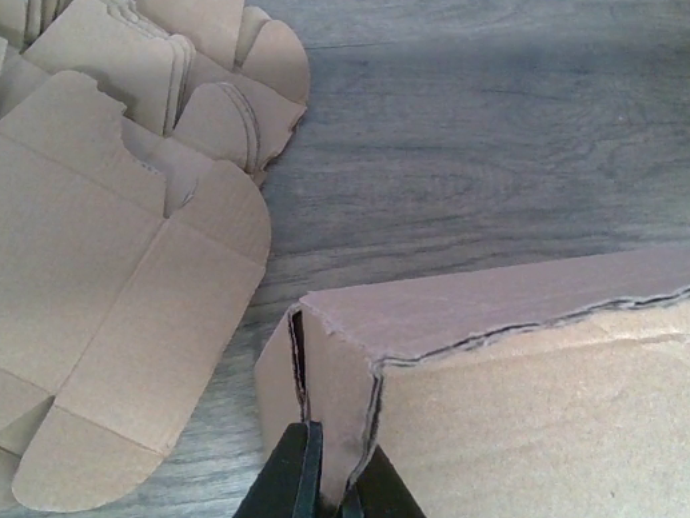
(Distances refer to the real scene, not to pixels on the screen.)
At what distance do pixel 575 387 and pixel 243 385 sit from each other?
0.195 metres

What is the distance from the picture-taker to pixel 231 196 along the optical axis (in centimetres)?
28.2

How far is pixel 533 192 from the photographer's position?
1.158 ft

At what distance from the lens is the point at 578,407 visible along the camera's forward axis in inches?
4.80

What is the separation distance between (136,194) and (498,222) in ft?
0.722

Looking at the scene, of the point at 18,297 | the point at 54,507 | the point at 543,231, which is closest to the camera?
the point at 54,507

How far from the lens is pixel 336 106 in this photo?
1.107ft

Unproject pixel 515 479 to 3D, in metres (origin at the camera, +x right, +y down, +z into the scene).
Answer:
(0.038, 0.049, 0.116)

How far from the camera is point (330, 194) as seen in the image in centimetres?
32.0

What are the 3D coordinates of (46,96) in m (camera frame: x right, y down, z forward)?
(-0.153, -0.083, 0.259)

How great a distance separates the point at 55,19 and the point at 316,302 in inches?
10.70

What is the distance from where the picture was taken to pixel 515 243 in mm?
340

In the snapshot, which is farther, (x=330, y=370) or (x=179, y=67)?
(x=179, y=67)

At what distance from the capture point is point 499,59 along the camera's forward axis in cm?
37.6

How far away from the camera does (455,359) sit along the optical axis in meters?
0.118

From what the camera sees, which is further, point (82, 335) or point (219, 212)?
point (219, 212)

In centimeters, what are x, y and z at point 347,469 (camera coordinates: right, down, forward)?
(0.0, 3.0, 7.5)

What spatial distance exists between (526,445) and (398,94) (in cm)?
27.7

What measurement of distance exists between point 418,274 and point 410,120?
10.4 cm

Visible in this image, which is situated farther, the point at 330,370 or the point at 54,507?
the point at 54,507

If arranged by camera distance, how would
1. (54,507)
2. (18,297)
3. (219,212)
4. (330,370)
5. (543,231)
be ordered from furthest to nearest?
1. (543,231)
2. (219,212)
3. (18,297)
4. (54,507)
5. (330,370)

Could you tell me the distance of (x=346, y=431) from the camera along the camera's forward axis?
0.086m

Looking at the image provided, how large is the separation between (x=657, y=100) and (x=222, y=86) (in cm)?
32.3
